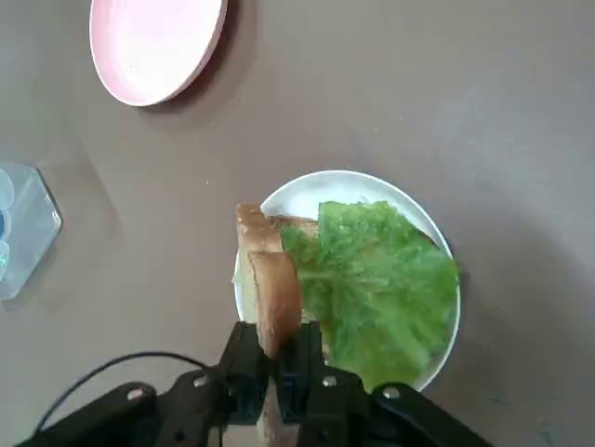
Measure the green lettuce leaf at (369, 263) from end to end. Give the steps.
True size ≈ 12.9 cm
Opposite edges: (341, 204), (421, 373)
Size in pixels = √((421 - 341)² + (373 - 204)²) = 187 px
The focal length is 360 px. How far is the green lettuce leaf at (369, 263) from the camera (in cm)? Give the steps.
Depth = focal length · true size / size in pixels = 360 · 12.9 / 187 = 24.8 cm
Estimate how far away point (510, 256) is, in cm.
23.5
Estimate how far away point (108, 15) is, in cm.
41.3
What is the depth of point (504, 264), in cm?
23.7
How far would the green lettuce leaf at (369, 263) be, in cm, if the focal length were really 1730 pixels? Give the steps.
Depth = focal length · true size / size in pixels = 1730 · 12.9 / 187 = 119.3 cm
